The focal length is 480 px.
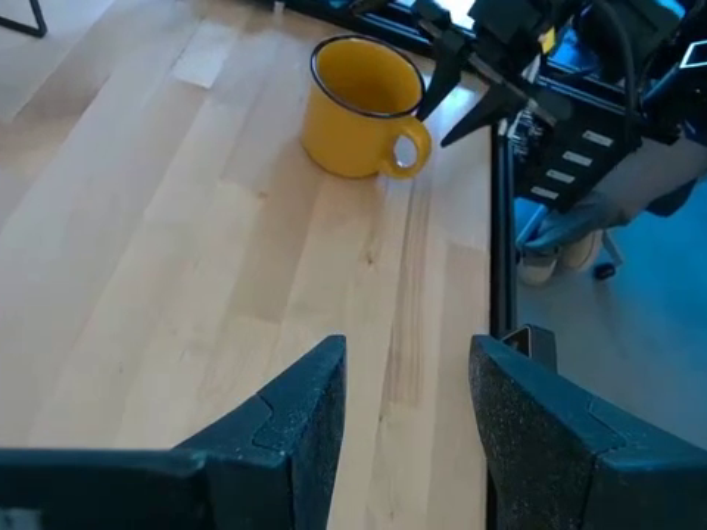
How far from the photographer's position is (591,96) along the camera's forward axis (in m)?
0.676

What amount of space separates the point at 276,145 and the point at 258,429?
1.547 ft

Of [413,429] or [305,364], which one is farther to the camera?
[413,429]

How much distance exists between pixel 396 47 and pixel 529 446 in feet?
2.190

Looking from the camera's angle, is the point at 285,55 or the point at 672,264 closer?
the point at 285,55

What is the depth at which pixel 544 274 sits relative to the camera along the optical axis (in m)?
1.601

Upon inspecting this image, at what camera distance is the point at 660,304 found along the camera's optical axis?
5.733 ft

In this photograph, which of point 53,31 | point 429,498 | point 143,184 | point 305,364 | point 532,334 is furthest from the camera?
point 53,31

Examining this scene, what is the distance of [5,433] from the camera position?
316 mm

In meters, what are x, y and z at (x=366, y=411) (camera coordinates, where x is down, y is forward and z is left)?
(0.119, 0.386, -0.010)

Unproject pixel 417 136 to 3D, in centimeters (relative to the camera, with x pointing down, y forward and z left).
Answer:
(-12.4, 45.9, -6.2)

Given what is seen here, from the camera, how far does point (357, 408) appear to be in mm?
385

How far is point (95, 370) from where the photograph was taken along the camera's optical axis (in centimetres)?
34.9

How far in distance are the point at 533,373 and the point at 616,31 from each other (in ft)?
1.507

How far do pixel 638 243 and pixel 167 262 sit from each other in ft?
6.506

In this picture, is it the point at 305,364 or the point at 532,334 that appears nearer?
the point at 305,364

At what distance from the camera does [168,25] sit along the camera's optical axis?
556mm

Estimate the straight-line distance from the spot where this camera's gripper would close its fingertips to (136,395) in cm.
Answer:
30.3

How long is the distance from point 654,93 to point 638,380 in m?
1.178

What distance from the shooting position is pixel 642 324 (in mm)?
1672

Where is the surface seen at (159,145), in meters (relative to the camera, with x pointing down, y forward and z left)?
(-0.117, 0.467, 0.189)

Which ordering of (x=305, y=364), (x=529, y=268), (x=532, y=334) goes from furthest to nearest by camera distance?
(x=529, y=268), (x=532, y=334), (x=305, y=364)

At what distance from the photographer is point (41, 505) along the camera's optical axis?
0.036 m

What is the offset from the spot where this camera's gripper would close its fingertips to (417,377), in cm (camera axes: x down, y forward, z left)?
(7.8, 30.4, -4.4)

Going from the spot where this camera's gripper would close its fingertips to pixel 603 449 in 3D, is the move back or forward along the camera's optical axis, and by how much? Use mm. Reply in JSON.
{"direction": "back", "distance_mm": 51}

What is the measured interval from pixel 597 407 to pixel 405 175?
0.447m

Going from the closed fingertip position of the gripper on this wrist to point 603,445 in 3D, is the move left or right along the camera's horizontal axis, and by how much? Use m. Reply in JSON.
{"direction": "right", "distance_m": 0.019}
